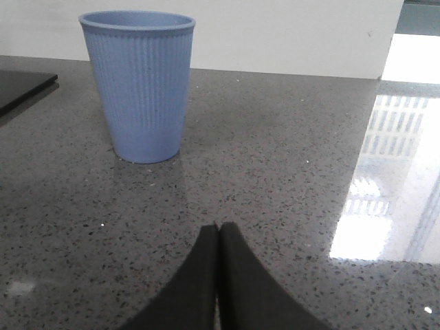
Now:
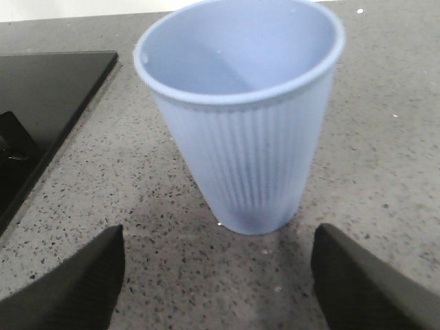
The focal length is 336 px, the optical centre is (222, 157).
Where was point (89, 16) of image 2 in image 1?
[36, 57]
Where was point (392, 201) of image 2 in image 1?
[236, 153]
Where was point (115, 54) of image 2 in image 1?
[55, 75]
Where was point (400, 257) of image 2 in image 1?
[234, 174]
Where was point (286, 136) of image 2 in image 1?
[159, 67]
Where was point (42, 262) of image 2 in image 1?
out of view
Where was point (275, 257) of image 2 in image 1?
[155, 172]
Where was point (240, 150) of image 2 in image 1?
[132, 71]
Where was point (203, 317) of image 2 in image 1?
[97, 195]
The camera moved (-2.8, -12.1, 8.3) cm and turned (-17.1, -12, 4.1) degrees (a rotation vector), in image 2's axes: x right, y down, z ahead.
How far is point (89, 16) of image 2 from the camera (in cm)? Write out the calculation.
Match in image 1: (36, 57)
Lens distortion: small
Without the rotation = (36, 57) rotated by (17.1, 12, -4.1) degrees = (92, -38)
Shift in y = -38 - 16 = -54 px
Pixels from centre = -38 - 157 = -195 px
Depth = (focal length × move down - pixels from centre × move ahead) / shift = (336 × (-12.1) - (-195) × 8.3) / (-54) = (-4065.6 - (-1618.5)) / (-54) = -2447.1 / (-54) = 45.3 cm
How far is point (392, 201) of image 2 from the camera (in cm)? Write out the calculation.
Match in image 1: (236, 153)
Lens distortion: small
Without the rotation = (236, 153) rotated by (17.1, 12, -4.1) degrees = (307, 43)
Shift in y = 43 - 201 = -158 px
Pixels from centre = 43 - 157 = -114 px
Depth = (focal length × move down - pixels from centre × move ahead) / shift = (336 × (-12.1) - (-114) × 8.3) / (-158) = (-4065.6 - (-946.2)) / (-158) = -3119.4 / (-158) = 19.7 cm
